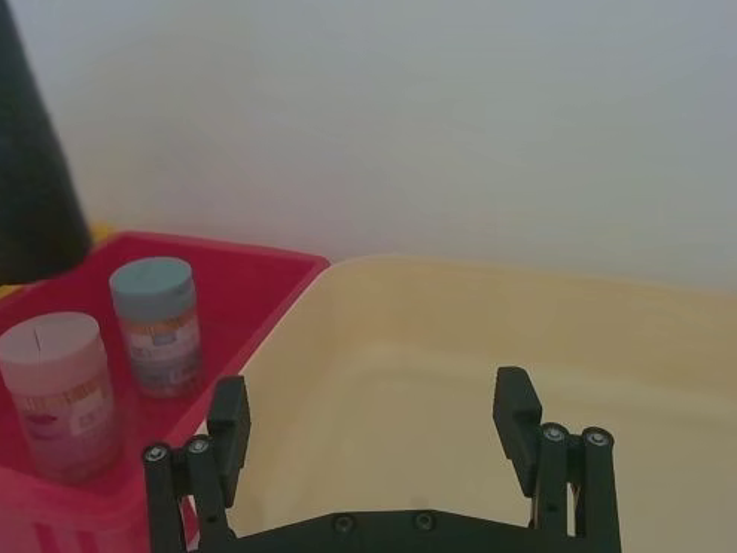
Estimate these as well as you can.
camera-to-spot at pixel 678,152 distance:
0.345 m
camera proximity the spot at pixel 18,381 vs the spot at pixel 419,372:
The spot at pixel 18,381
the spot at pixel 468,402 to the spot at pixel 384,134 straight line:
0.187 m
direct distance the spot at pixel 18,381–the spot at pixel 349,326:
0.203 m
the spot at pixel 52,309 range from camera:
0.378 m
